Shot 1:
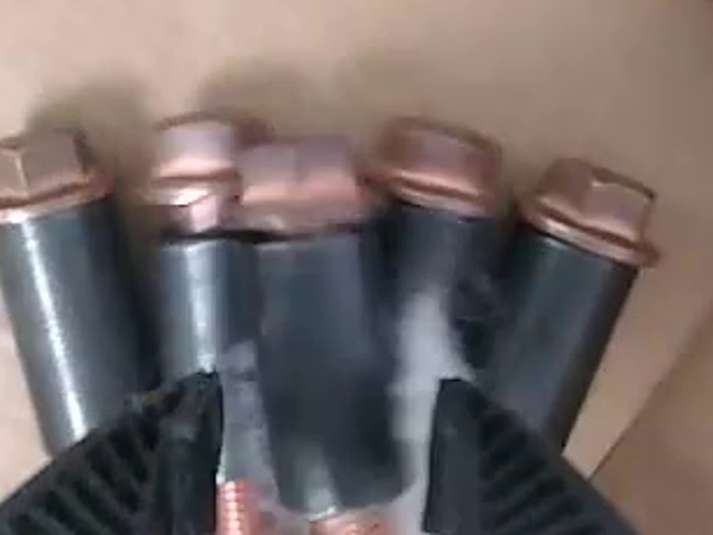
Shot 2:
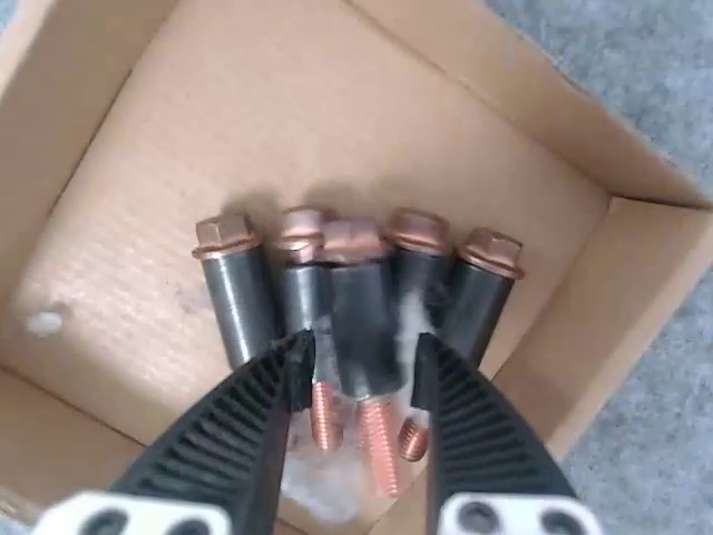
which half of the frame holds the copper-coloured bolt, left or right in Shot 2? right
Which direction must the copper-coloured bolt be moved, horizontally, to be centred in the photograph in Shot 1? left
